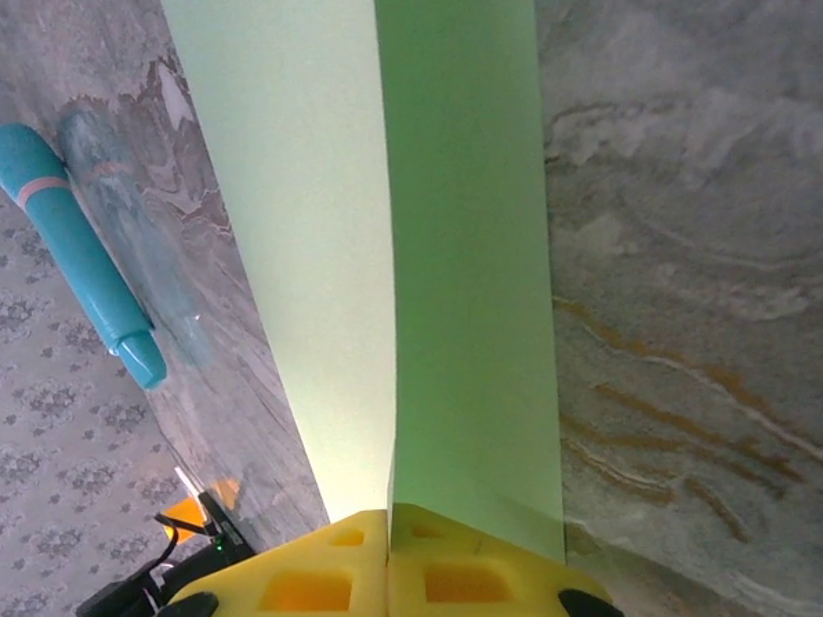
left/right shift for the cyan-blue stick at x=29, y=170 ... Left by 255 millimetres
Up or down in image to aim the fingers at the cyan-blue stick ... Up
tool tip to the cyan-blue stick along axis ... 330 millimetres
